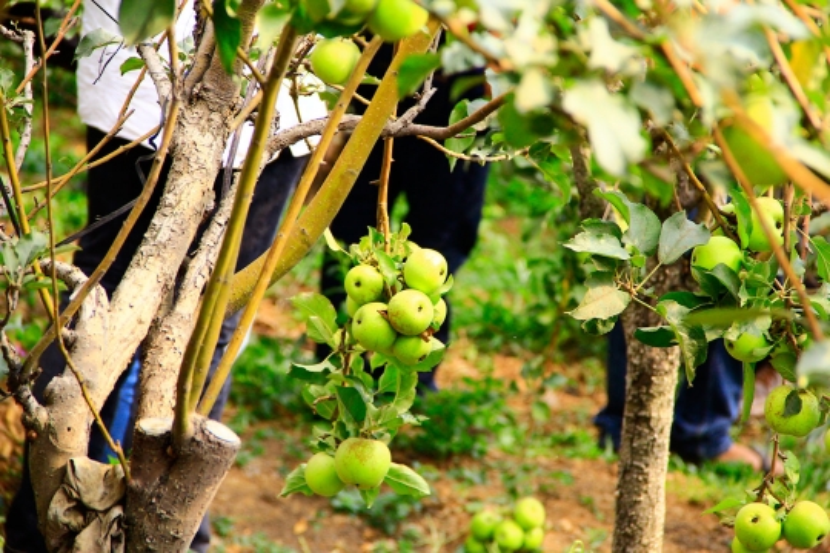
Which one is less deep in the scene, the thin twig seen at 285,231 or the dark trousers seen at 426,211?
The nearer one is the thin twig.

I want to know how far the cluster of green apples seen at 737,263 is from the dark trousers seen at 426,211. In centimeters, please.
It comes to 153 cm.

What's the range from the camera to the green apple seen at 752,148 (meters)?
Roughly 1.25 m.

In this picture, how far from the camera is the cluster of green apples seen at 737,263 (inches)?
62 in or so.

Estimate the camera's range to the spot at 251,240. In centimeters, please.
Estimated at 222 cm.

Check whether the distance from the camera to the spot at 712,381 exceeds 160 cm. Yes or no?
Yes

